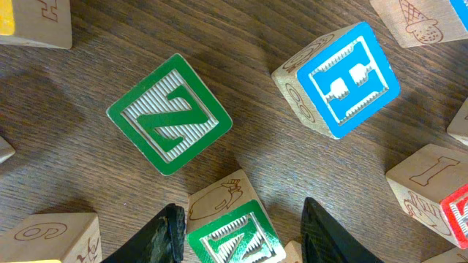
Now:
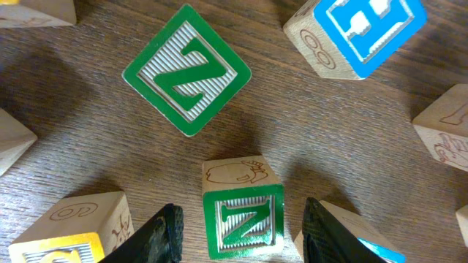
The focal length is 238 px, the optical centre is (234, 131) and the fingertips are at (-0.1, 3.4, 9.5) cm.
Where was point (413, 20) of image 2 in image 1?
[388, 91]
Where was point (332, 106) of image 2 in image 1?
[311, 152]
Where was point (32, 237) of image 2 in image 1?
out of view
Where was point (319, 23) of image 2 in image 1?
[301, 84]
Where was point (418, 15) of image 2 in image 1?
[392, 87]
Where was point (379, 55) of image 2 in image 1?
[355, 118]
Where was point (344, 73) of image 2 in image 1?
[322, 129]
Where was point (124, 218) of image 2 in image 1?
[93, 241]
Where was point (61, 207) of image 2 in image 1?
[29, 225]
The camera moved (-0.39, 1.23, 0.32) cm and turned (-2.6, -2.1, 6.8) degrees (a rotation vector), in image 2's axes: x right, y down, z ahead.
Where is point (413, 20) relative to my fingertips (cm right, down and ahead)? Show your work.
In image 1: (388, 91)
Lens distortion: small
Without the rotation = (388, 91) rotated by (2.6, 2.1, -6.8) degrees = (396, 59)
Shift in y = 59 - 20 = 39 px
Pixels from centre = 59 - 131 = -72 px
Depth = (focal length · move down - pixels from centre · move ahead) / shift = (238 · 1.23 - (-72) · 0.32) / 39 = (292.74 - (-23.04)) / 39 = 315.78 / 39 = 8.1 cm
Right of the camera = (x - centre x) · depth / focal length = (413 - 234) · 8.1 / 238 = 6.1 cm
Down from the camera = (y - centre y) · depth / focal length = (20 - 131) · 8.1 / 238 = -3.8 cm
From the fingertips = (right, down, depth) - fingertips = (6.1, -3.8, 8.1) - (-0.1, 3.4, 9.5) = (6.2, -7.2, -1.4) cm
Between the fingers? no
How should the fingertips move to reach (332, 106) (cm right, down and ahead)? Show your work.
In image 1: (311, 152)
Lens distortion: small
Without the rotation = (311, 152) rotated by (2.6, 2.1, -6.8) degrees = (322, 132)
Shift in y = 132 - 106 = 26 px
Pixels from centre = 132 - 131 = 1 px
Depth = (focal length · move down - pixels from centre · move ahead) / shift = (238 · 1.23 - 1 · 0.32) / 26 = (292.74 - 0.32) / 26 = 292.42 / 26 = 11.2 cm
Right of the camera = (x - centre x) · depth / focal length = (332 - 234) · 11.2 / 238 = 4.6 cm
Down from the camera = (y - centre y) · depth / focal length = (106 - 131) · 11.2 / 238 = -1.2 cm
From the fingertips = (right, down, depth) - fingertips = (4.6, -1.2, 11.2) - (-0.1, 3.4, 9.5) = (4.7, -4.6, 1.7) cm
Between the fingers? no
